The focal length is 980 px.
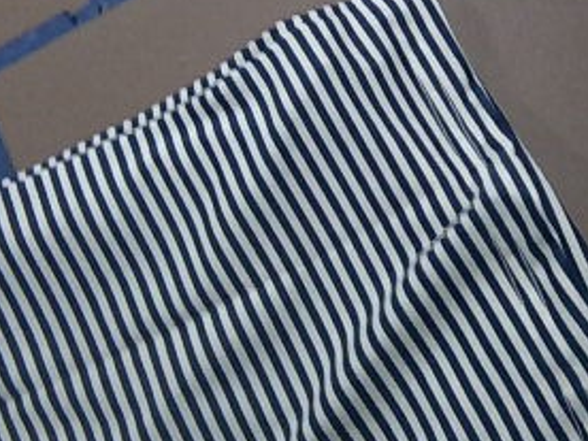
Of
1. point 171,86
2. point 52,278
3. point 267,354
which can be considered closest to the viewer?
point 267,354

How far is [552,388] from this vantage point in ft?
1.010

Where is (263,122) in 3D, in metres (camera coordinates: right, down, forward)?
(-0.011, -0.035, 0.350)

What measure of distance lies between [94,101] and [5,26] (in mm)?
53

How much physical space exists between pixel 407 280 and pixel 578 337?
58 mm

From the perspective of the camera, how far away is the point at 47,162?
37.5 centimetres

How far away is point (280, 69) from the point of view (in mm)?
354

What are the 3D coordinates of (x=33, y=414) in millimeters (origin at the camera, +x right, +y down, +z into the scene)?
(-87, 65, 346)

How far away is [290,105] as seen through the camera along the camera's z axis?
0.348 meters

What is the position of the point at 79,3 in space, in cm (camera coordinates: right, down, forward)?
(-8.4, -8.7, 40.0)

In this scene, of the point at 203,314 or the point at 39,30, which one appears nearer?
the point at 203,314

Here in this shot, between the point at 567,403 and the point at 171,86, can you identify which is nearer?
the point at 567,403

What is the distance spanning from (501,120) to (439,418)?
10.5 cm

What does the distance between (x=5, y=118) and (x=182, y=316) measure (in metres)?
0.114

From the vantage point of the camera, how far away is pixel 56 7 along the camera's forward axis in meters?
0.402

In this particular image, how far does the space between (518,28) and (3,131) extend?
0.656ft

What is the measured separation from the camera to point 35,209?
0.364 meters

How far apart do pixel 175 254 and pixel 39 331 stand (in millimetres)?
53

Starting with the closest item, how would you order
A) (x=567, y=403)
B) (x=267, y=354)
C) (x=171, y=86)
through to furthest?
(x=567, y=403), (x=267, y=354), (x=171, y=86)

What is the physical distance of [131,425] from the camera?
336 millimetres

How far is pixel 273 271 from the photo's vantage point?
34.1 centimetres

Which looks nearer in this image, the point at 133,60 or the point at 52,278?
the point at 52,278

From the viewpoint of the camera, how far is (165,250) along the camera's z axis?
1.146 feet
